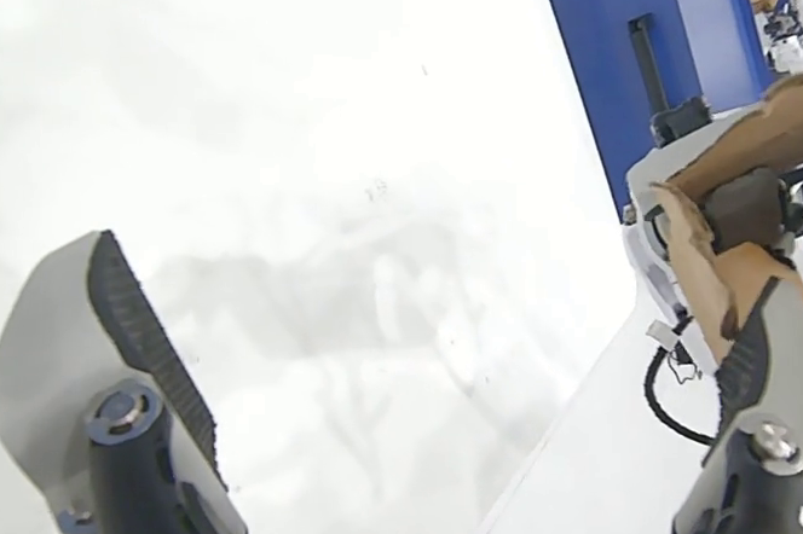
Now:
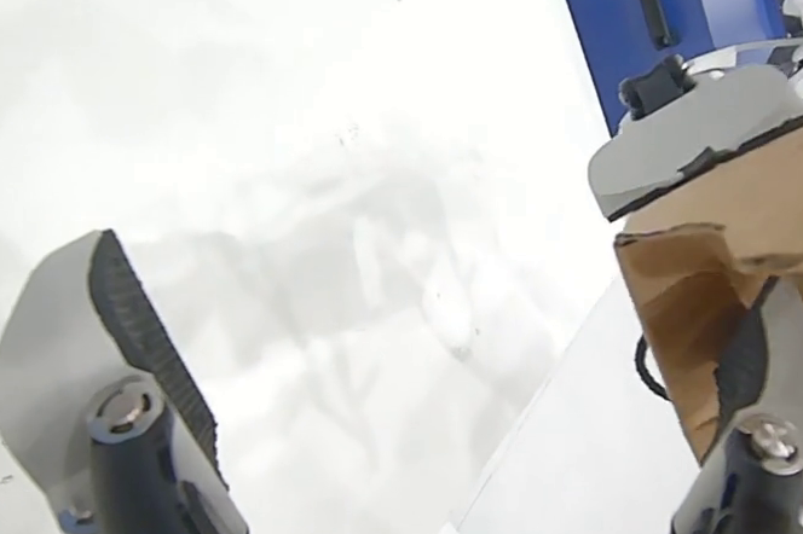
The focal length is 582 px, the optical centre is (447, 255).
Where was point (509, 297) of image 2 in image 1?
[517, 348]
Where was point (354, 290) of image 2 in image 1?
[377, 334]
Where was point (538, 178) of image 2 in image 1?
[546, 237]
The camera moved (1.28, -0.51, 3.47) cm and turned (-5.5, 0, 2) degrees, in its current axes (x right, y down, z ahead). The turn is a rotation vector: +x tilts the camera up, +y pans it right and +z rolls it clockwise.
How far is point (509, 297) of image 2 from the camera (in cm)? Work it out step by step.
In image 1: (517, 348)
Lens distortion: small
Without the rotation = (517, 348) rotated by (5.5, 0, -2) degrees = (518, 289)
Shift in x = 518 - 509 = 9 px, too small to triangulate
Depth ≈ 52.2 cm
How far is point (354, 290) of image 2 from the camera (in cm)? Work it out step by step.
In image 1: (377, 334)
Lens distortion: small
Without the rotation = (377, 334) rotated by (5.5, 0, -2) degrees = (379, 280)
Shift in x = 379 - 354 = 25 px
Pixels from centre = 379 - 447 = -68 px
Depth = (focal length · move right - pixels from centre · move ahead) / shift = (582 · 1.28 - (-68) · 3.47) / 25 = (744.96 - (-235.96)) / 25 = 980.92 / 25 = 39.2 cm
